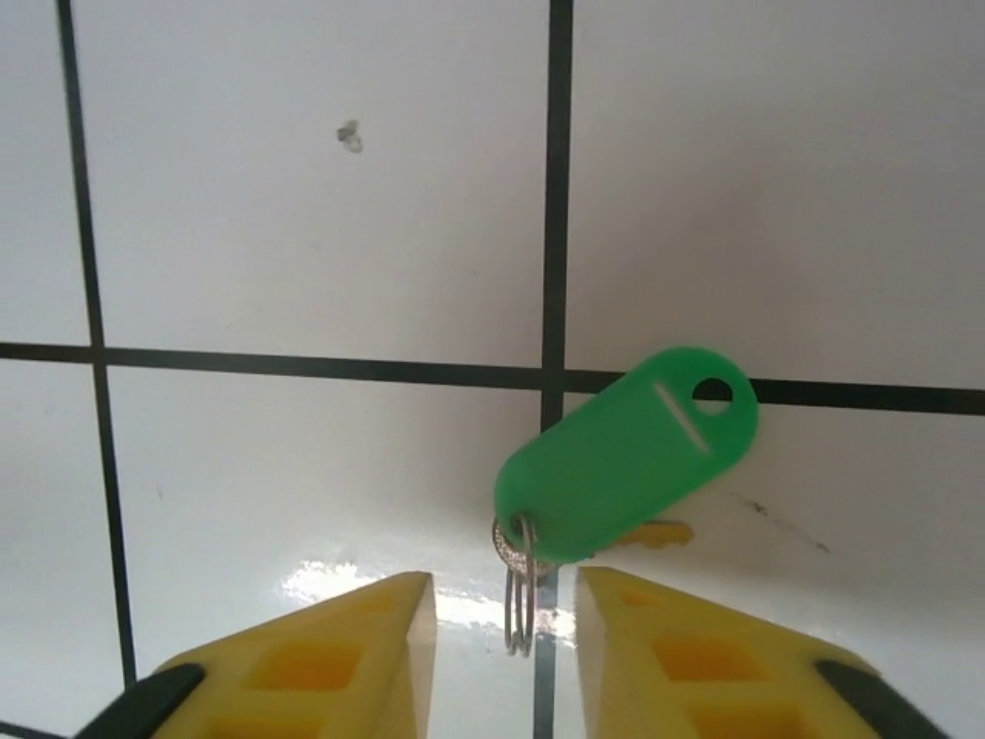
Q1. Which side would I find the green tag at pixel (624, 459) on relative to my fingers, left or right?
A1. right

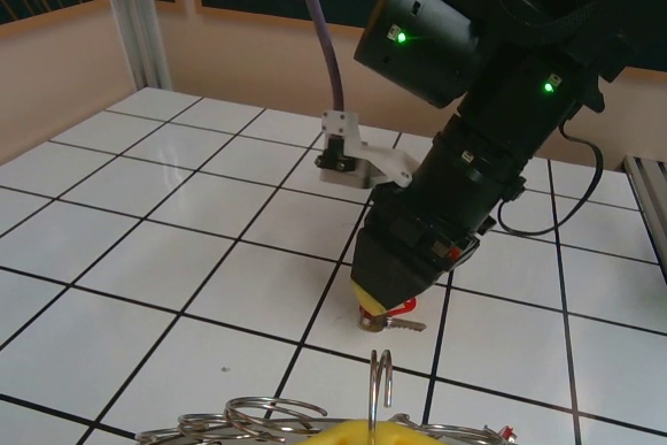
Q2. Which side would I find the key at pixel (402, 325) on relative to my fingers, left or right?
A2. right

